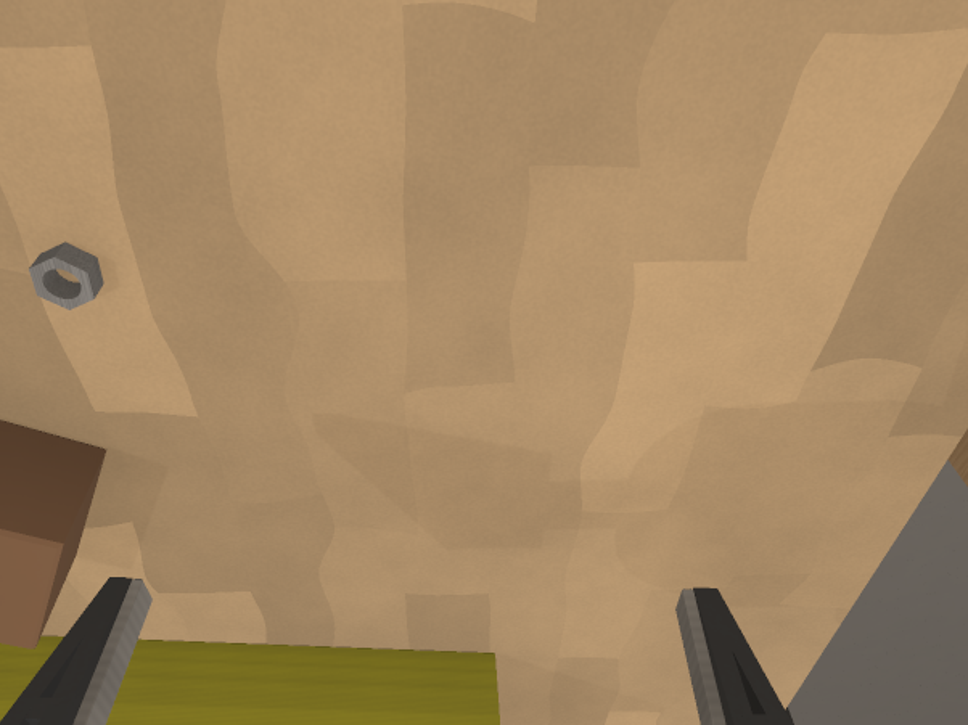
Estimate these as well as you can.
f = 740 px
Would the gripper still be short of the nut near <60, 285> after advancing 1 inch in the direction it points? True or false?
true
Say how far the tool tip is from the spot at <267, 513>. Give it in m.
0.074 meters
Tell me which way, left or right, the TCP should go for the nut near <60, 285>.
left
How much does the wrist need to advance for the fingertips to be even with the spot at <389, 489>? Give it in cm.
4.7 centimeters
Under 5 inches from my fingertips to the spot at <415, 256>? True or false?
true
